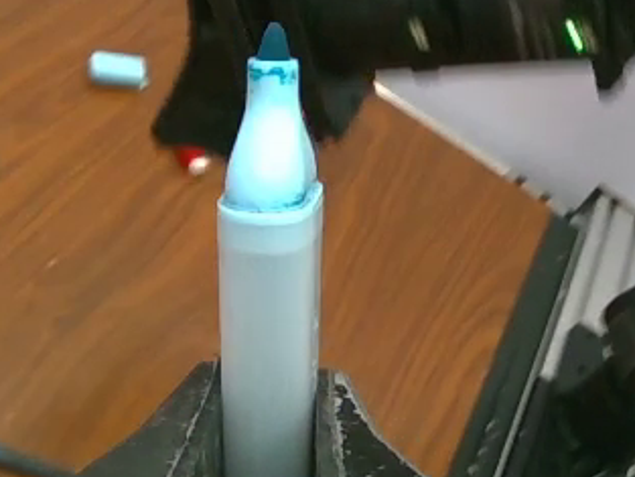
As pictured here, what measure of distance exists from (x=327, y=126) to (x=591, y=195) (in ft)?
1.795

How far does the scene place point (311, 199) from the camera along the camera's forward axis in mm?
117

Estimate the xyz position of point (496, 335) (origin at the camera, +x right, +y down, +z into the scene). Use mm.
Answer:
(137, 75, 608)

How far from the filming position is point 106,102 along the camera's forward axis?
607 millimetres

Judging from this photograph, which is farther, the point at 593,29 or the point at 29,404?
the point at 29,404

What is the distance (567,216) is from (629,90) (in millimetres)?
134

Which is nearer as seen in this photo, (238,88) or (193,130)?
(238,88)

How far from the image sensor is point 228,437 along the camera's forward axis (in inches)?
4.99

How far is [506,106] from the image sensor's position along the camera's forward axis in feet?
2.553

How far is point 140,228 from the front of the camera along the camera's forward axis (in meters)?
0.541

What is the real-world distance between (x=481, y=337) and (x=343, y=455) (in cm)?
51.5

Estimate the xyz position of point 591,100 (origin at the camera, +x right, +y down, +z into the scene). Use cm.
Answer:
(25.4, -12.8, 73.6)

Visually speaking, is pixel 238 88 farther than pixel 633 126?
No

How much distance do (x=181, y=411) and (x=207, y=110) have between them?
23.3 centimetres

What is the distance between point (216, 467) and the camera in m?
0.123

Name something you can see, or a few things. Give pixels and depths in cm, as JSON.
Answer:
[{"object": "thick light blue pen", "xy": [270, 289], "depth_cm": 11.5}]

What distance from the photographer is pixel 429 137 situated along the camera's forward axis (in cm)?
74.2

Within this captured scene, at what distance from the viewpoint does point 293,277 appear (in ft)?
0.380
